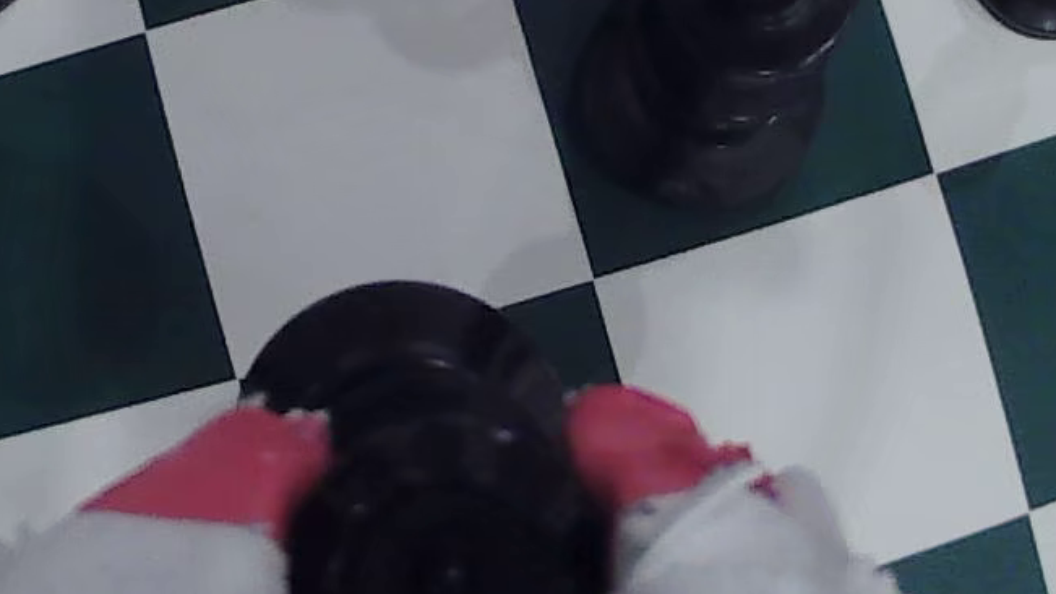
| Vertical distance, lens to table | 8.0 inches |
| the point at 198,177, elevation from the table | 0.0 inches |
